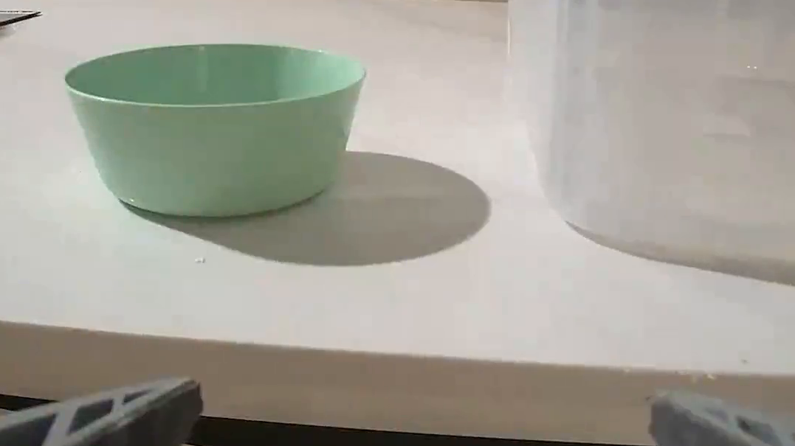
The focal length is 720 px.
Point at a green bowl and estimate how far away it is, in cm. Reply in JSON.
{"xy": [191, 128], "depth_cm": 23.7}
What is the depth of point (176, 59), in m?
0.330
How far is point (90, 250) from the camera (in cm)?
23.7
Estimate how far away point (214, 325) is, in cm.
19.9
